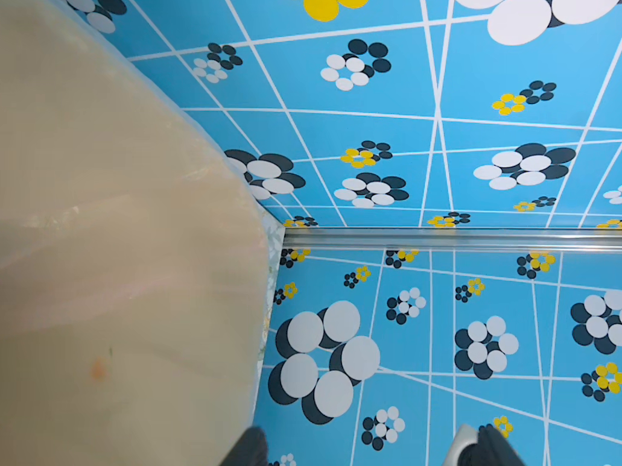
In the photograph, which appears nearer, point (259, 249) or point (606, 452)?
point (259, 249)

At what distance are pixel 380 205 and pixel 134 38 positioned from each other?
1.493 feet

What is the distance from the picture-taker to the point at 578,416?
634 mm

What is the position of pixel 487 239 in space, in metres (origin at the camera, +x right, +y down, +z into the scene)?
(0.357, 0.010, 0.770)

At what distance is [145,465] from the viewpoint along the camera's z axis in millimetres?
237

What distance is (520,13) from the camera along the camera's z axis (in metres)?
0.34

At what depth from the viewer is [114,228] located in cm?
23.0

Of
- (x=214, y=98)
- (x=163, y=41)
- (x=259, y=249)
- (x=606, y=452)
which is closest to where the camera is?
(x=259, y=249)

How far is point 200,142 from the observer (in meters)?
0.19

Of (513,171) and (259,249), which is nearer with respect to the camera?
(259,249)

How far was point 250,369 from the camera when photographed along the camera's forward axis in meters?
0.24

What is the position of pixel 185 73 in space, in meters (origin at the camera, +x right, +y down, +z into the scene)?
(-0.145, -0.180, 0.503)

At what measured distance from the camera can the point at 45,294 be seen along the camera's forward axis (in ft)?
0.82

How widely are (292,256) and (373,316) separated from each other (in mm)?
234

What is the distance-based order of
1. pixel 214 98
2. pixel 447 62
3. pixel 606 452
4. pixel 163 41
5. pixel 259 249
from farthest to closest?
pixel 606 452, pixel 214 98, pixel 163 41, pixel 447 62, pixel 259 249

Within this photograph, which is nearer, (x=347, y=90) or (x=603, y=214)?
(x=347, y=90)

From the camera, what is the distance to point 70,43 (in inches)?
5.26

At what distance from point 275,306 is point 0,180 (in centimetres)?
75.6

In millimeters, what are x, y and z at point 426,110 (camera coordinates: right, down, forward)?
(144, -143, 481)

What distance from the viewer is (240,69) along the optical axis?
1.573ft

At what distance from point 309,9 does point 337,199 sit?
0.39 m

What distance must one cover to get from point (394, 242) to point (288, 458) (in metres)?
0.45

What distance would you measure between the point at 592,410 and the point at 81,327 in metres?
0.74
